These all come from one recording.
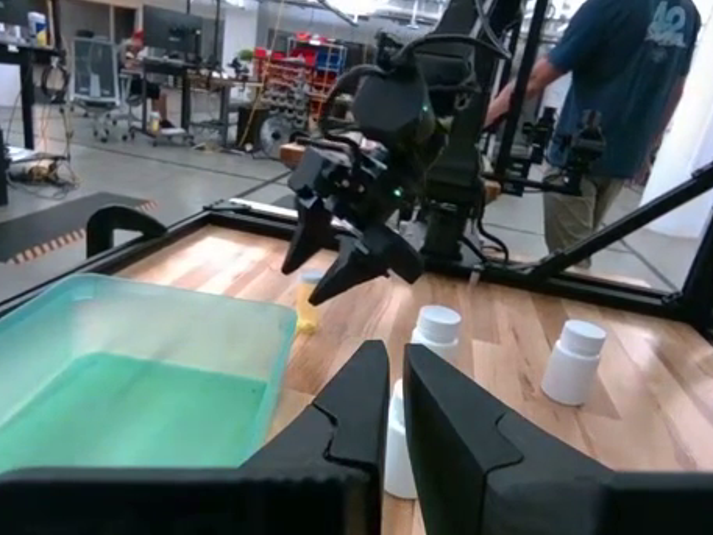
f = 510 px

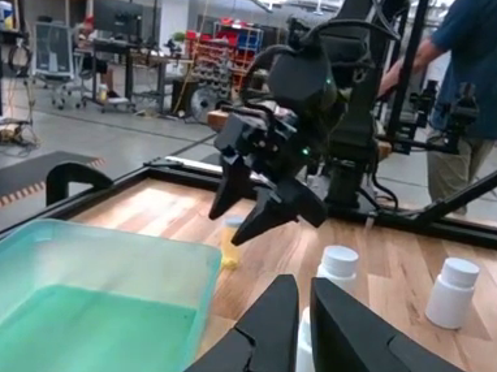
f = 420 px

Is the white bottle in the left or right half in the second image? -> right
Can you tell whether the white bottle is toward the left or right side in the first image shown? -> right
